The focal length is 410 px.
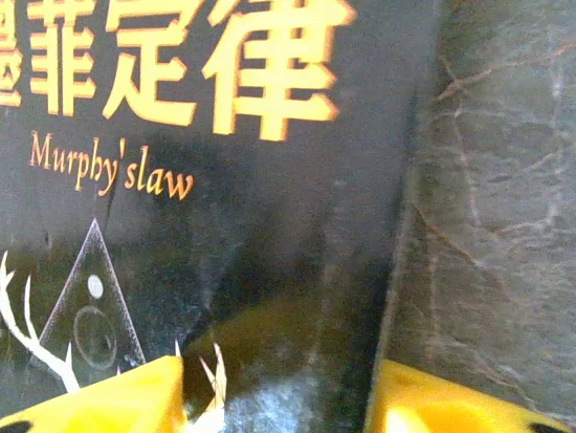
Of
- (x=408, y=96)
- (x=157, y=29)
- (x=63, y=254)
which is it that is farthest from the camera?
(x=63, y=254)

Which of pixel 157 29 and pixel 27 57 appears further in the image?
pixel 27 57

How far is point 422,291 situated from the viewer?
0.089 m

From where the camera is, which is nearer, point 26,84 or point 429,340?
point 429,340

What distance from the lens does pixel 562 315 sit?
0.077m

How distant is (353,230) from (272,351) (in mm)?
33

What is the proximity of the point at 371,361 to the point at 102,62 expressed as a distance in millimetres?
105

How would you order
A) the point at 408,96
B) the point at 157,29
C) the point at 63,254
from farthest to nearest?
the point at 63,254
the point at 157,29
the point at 408,96

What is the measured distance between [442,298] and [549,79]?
46 millimetres

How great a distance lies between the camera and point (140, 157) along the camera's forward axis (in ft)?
0.355

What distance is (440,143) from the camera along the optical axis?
3.32 inches

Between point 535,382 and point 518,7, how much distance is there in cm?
7.1

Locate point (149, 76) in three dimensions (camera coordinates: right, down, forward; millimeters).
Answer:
(-36, -36, 105)

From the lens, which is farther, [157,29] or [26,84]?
[26,84]

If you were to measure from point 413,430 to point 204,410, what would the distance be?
57 mm

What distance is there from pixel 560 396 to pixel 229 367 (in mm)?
68

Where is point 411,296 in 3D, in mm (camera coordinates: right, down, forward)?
(27, 18, 91)

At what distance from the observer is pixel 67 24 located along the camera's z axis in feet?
0.396

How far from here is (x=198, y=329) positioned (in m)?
0.100

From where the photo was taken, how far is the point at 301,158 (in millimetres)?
85

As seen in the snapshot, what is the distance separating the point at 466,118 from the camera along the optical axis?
0.267 ft

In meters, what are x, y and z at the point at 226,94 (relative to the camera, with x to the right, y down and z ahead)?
(-0.014, -0.027, 0.093)

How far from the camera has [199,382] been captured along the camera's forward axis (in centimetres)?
10.1
